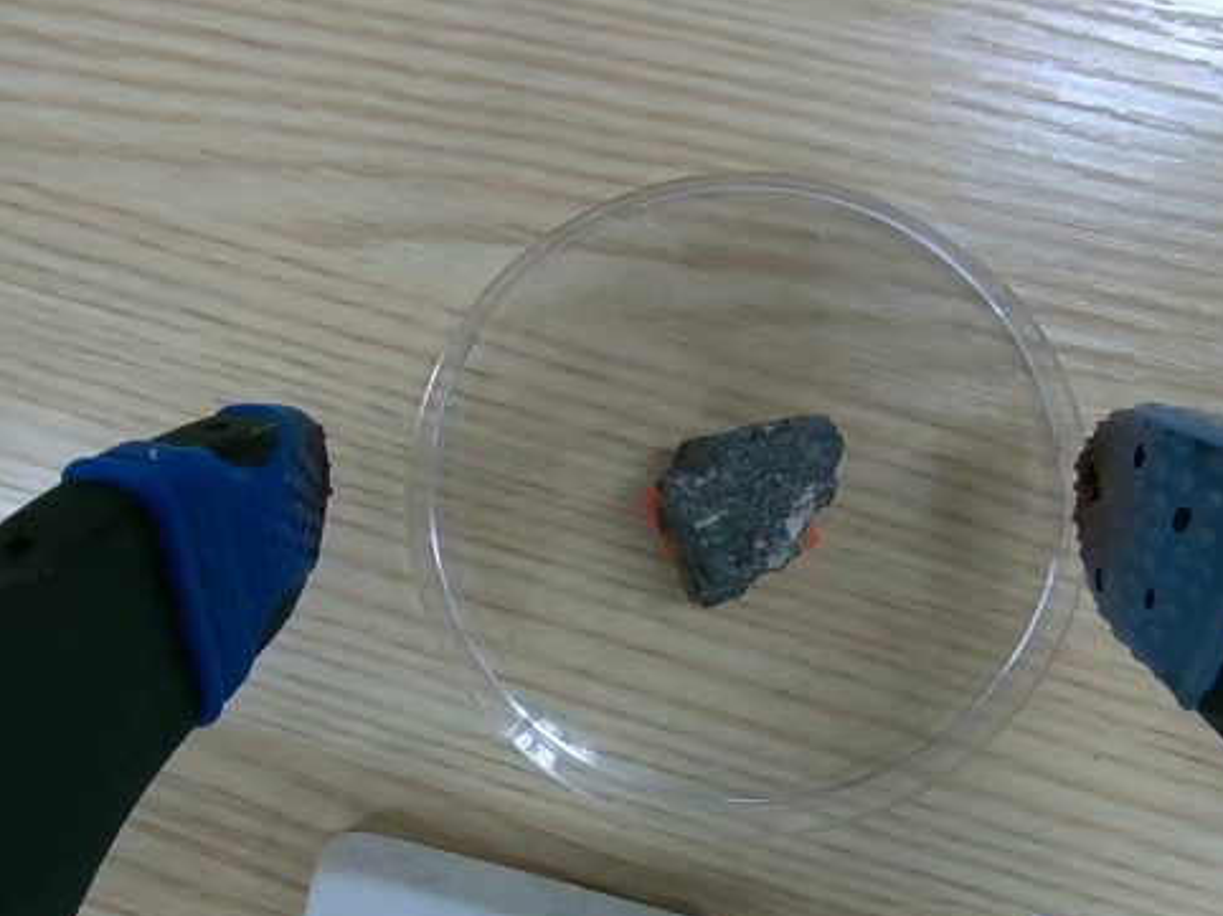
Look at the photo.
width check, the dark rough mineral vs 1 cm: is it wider Yes.
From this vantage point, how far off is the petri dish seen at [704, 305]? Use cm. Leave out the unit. 14.3
